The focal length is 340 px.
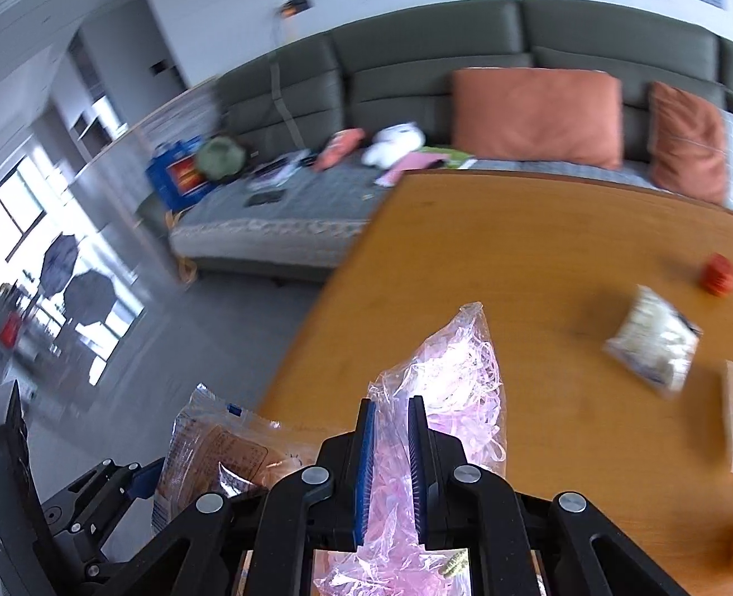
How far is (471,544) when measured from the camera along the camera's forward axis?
0.057 meters

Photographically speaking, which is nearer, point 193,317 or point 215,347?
point 215,347

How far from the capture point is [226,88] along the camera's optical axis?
1.503 meters

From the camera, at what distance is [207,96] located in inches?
63.98

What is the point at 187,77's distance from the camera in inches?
66.35

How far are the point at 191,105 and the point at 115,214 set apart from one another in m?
0.736

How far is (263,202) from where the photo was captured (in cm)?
120.1

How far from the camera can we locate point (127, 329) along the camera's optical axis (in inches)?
73.57

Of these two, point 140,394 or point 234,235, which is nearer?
point 234,235

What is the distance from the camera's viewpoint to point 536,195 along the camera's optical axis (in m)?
0.391

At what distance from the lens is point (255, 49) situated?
1411mm

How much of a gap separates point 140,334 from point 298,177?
1.366 metres

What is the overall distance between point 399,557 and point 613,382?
0.734ft

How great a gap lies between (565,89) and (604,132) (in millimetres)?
172

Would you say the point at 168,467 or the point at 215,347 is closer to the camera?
the point at 168,467

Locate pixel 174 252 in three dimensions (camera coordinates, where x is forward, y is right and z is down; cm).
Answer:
(152.5, -96.7, -24.0)

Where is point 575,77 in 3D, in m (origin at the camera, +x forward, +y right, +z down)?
(0.729, 0.602, -0.683)
